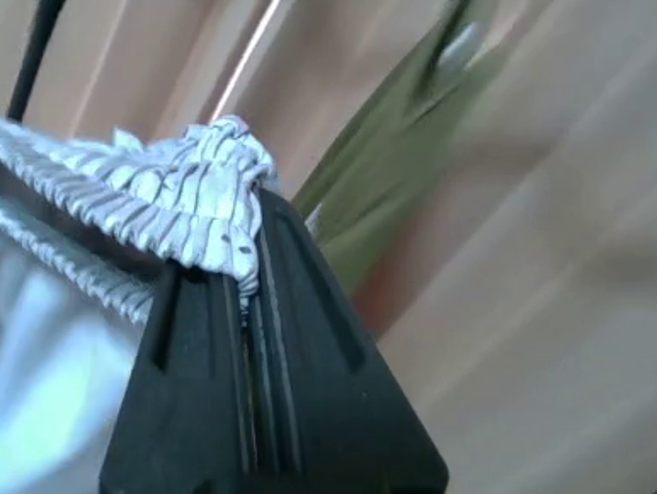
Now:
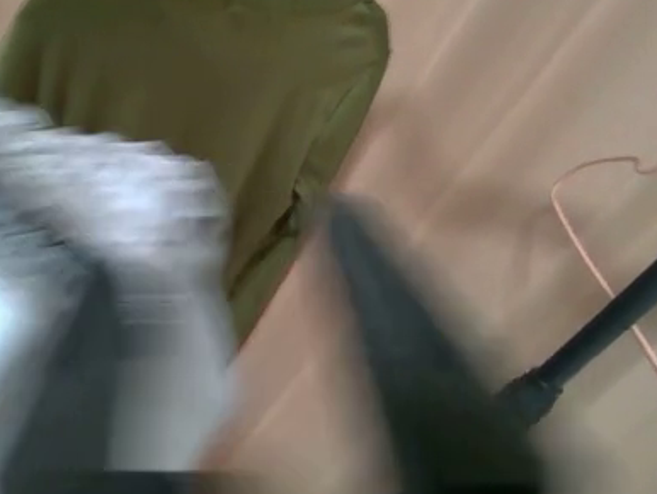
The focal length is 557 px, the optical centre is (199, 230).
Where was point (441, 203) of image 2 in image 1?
[589, 259]
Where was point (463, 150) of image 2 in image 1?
[623, 205]
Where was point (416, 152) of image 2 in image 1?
[565, 201]
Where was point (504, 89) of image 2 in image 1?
out of view
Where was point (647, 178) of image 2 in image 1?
out of view
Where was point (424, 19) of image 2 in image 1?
[594, 61]
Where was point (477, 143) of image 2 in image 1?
[641, 199]
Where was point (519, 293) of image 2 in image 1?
out of view
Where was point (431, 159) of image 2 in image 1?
[582, 210]
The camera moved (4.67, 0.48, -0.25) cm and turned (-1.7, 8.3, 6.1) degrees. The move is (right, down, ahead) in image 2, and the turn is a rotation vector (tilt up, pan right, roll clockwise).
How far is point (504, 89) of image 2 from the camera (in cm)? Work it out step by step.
In image 1: out of view, so can't triangulate
Depth ~ 59.0 cm
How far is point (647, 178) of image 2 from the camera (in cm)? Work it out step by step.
In image 1: out of view, so can't triangulate
Depth ~ 57.2 cm
